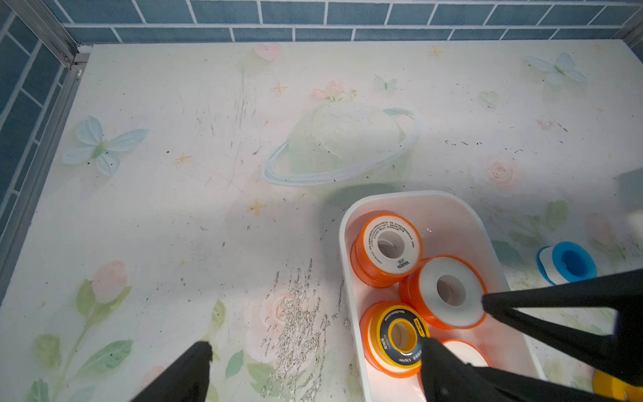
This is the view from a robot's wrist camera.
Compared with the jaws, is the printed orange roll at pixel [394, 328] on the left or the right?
Relative to my fingers, the printed orange roll at pixel [394, 328] is on my right.

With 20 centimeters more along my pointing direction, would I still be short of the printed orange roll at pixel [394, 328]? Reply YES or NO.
NO

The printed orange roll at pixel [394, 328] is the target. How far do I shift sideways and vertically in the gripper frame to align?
The in-plane displacement from the gripper axis to the printed orange roll at pixel [394, 328] amounts to 8.5 centimeters right and 12.3 centimeters down.

